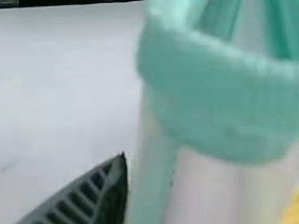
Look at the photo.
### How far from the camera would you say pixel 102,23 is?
Roughly 455mm from the viewpoint.

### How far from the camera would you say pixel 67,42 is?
Roughly 431mm from the viewpoint.

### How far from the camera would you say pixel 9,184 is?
Roughly 313mm from the viewpoint.

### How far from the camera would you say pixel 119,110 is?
Roughly 366mm from the viewpoint.

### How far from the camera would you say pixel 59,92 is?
Roughly 380mm from the viewpoint.

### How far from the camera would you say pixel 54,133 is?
Roughly 348mm from the viewpoint.

